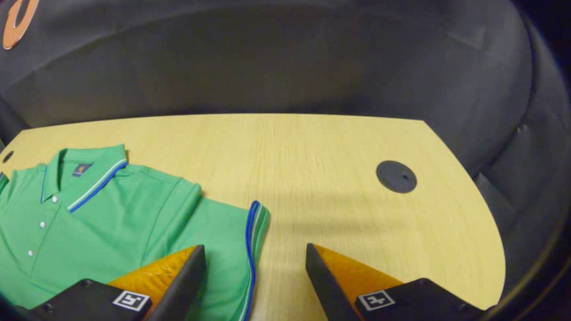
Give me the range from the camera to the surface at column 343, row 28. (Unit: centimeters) The surface at column 343, row 28 sits about 22.6 cm away.
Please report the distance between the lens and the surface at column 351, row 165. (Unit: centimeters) Roughly 24.0 cm.
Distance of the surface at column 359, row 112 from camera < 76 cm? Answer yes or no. Yes
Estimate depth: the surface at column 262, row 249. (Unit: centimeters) I'd say 15.6 cm.
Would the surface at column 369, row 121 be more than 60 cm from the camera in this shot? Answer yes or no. No
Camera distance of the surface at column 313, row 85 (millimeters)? Around 300 mm.
